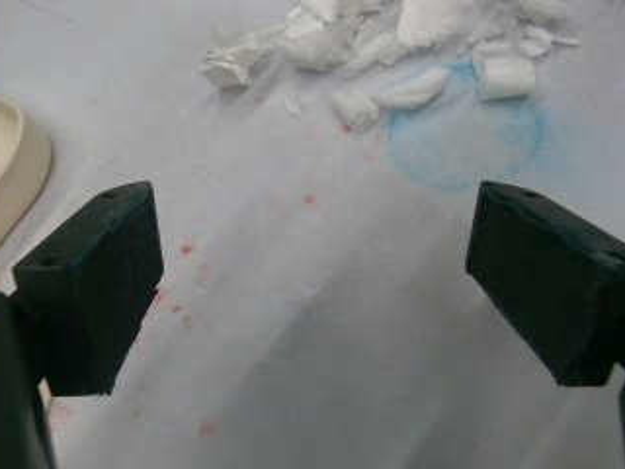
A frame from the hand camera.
Query: is the pale blue stain closer than 17 cm to the camera
Result: yes
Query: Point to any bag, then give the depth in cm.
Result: No bag in view, so I can't say.
